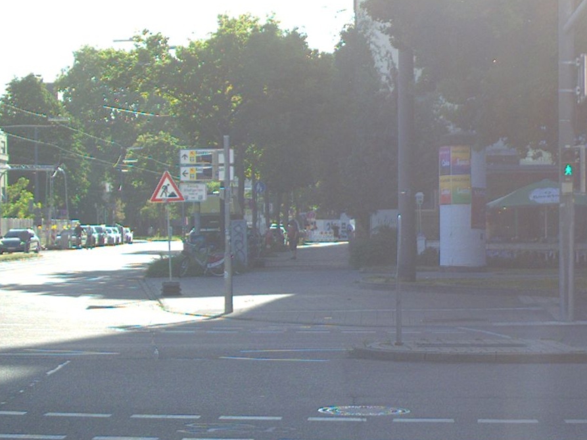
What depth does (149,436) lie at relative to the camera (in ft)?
55.4

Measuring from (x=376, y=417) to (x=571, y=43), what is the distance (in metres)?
27.7

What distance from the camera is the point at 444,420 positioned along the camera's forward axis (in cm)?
1825

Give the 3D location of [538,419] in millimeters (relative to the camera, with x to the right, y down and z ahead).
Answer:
(2000, 1623, 18343)

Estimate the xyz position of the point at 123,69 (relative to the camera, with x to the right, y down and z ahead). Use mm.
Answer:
(-5912, -5215, 79041)

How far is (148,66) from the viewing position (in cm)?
7923

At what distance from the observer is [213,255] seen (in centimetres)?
6702

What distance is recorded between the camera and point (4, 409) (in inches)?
735

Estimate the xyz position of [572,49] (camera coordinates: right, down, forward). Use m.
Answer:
(5.61, -3.41, 45.16)

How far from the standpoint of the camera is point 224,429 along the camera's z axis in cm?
1738

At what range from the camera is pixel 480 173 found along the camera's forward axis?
2607 inches

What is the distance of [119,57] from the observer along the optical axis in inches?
3130

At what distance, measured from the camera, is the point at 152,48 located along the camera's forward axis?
3101 inches
